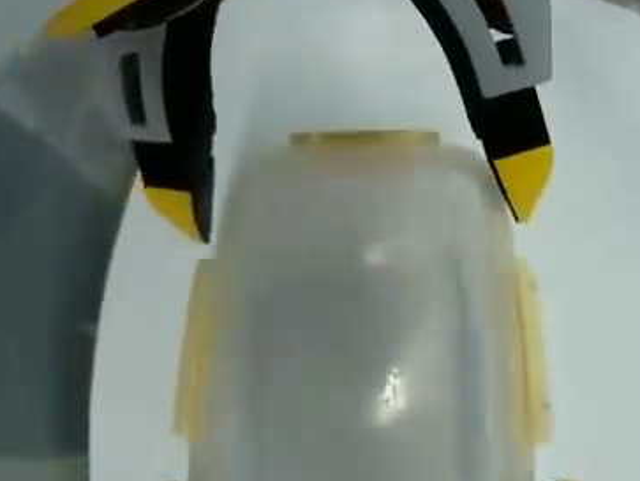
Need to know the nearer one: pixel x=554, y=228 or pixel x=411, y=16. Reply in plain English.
Comparing pixel x=554, y=228 and pixel x=411, y=16, the smaller distance from the camera belongs to pixel x=554, y=228.
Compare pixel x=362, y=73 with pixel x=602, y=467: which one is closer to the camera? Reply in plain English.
In the comparison between pixel x=362, y=73 and pixel x=602, y=467, the closer to the camera is pixel x=602, y=467.
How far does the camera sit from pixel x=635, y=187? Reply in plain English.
From the viewpoint of this photo, pixel x=635, y=187 is 8.1 inches away.
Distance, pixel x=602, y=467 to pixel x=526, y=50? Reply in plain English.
The distance of pixel x=602, y=467 from pixel x=526, y=50 is about 7.5 inches.
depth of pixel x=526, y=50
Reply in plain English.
The distance from the camera to pixel x=526, y=50 is 3.0 inches.
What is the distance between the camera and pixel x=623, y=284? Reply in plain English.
In camera coordinates, pixel x=623, y=284 has a depth of 6.7 inches.
